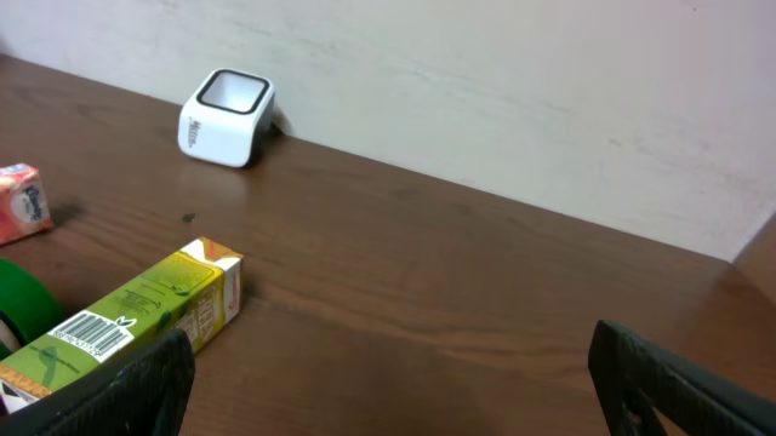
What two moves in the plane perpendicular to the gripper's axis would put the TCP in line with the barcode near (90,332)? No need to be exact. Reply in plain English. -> In gripper coordinates, pointing the fingers straight at the barcode near (90,332) calls for a shift of 15 cm to the left and 6 cm down.
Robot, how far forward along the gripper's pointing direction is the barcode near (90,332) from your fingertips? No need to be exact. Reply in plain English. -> Only counting the approach direction, the barcode near (90,332) is forward of the fingertip plane by 8 cm.
